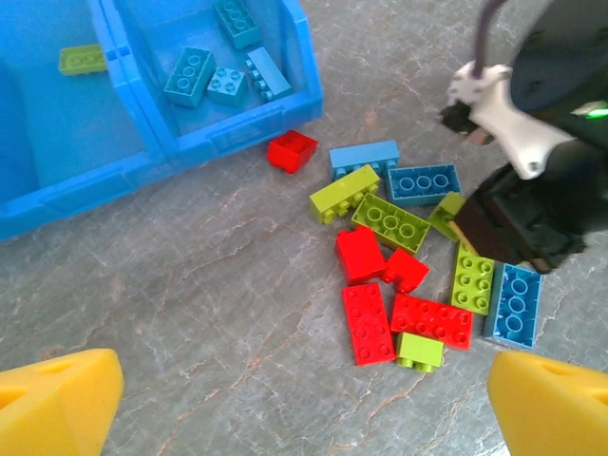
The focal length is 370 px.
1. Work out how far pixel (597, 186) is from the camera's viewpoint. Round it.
Roughly 0.19 m
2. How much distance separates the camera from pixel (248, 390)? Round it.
Roughly 0.31 m
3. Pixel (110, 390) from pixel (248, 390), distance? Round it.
Roughly 0.24 m
